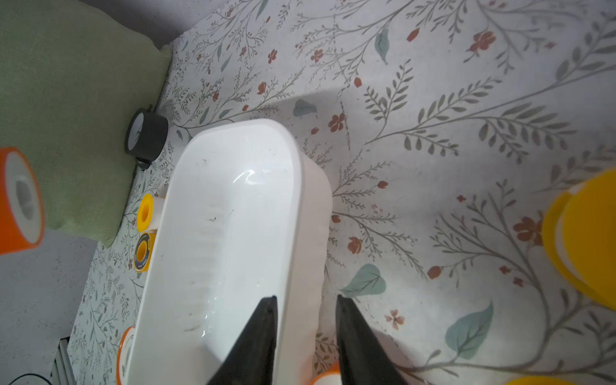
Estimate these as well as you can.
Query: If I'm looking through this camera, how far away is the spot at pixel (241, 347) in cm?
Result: about 6.8 cm
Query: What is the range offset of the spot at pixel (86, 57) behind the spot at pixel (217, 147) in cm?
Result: about 15.2 cm
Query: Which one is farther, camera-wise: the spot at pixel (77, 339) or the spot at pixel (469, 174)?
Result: the spot at pixel (77, 339)
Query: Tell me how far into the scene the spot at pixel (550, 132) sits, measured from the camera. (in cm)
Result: about 11.5 cm
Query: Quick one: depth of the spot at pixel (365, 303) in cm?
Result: about 15.1 cm
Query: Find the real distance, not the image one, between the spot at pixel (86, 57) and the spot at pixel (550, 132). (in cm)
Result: about 58.8 cm
